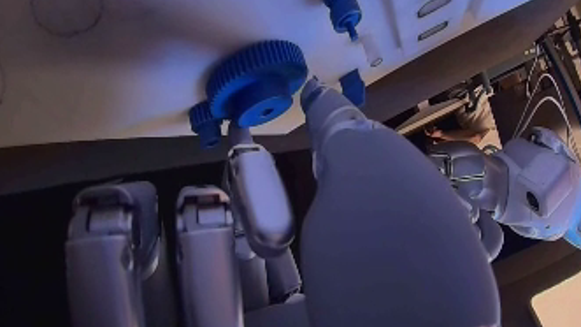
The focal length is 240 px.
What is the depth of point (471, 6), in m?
0.142
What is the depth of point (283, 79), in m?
0.127
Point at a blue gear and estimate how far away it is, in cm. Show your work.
Pixel: (258, 83)
Endpoints: (211, 107), (303, 60)
Size in the image = sqrt((303 - 211)^2 + (107 - 60)^2) = 103 px
True size ≈ 5.4 cm
Depth = focal length * true size / size in the image = 240 * 5.4 / 103 = 12.6 cm
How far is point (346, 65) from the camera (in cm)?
18.3
